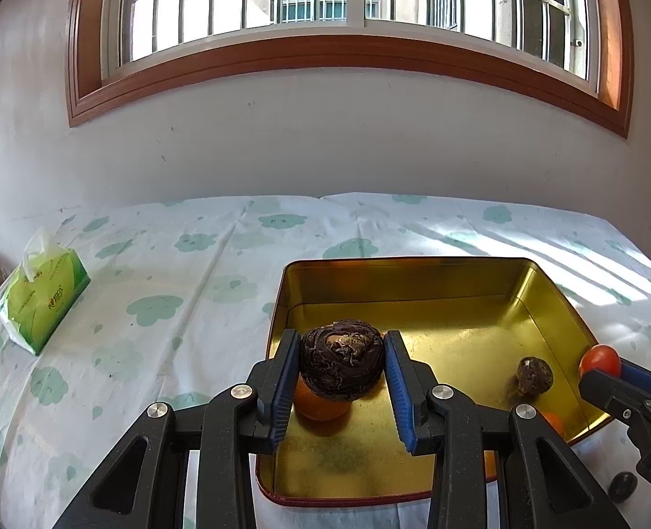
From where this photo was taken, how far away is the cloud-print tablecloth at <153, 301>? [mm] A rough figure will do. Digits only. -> 261
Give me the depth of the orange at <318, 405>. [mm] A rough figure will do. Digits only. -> 155
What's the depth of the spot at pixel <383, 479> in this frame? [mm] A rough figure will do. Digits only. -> 132
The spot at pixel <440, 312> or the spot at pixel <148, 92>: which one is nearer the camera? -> spot at pixel <440, 312>
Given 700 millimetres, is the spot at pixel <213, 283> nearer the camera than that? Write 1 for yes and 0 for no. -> 1
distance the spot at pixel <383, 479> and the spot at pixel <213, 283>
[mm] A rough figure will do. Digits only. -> 240
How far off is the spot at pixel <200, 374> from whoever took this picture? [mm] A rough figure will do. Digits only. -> 196
